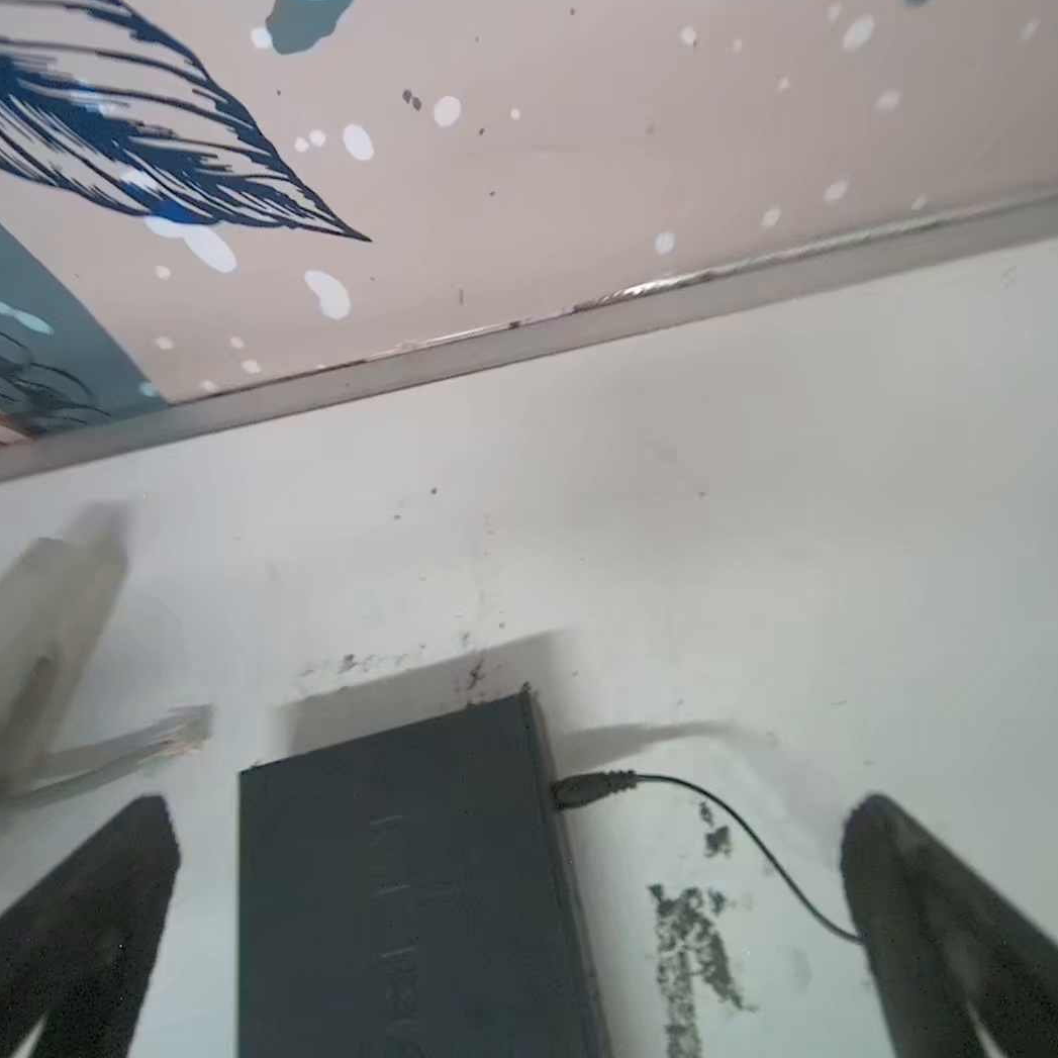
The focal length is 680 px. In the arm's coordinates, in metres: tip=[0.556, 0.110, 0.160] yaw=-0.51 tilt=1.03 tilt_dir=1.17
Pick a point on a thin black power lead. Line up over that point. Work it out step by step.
Thin black power lead: pixel (592, 786)
Going straight down, the gripper lands at: (589, 863)
Offset right in the image ~ 0.003 m
Offset up in the image ~ 0.020 m
Image right, in the arm's axes = (cos(yaw), sin(yaw)) = (cos(-0.51), sin(-0.51)) = (0.873, -0.488)
Image up, in the arm's axes = (-sin(yaw), cos(yaw)) = (0.488, 0.873)
Move = offset right * image right + offset up * image up = 0.003 * (0.873, -0.488) + 0.020 * (0.488, 0.873) = (0.012, 0.016) m
New position = tip + move = (0.556, 0.110) + (0.012, 0.016) = (0.568, 0.126) m
Length of the move = sqrt(0.012**2 + 0.016**2) = 0.02000 m
Lined up before moving (within 0.02 m)? 0.02000 >= 0.02, so no
